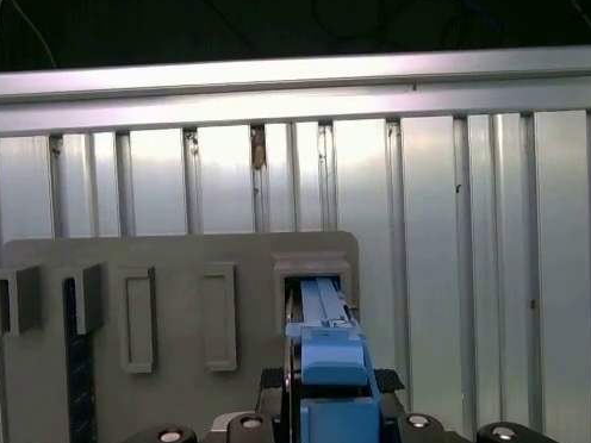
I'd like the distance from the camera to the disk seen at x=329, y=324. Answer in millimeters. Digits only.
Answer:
153
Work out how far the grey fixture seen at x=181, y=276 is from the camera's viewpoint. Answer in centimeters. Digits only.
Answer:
27.4
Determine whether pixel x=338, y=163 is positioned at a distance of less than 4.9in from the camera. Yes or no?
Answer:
No
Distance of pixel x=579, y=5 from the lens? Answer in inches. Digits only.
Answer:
43.2
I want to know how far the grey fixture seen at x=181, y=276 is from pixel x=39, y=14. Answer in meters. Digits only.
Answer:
1.111
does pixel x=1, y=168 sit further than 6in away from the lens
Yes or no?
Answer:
Yes
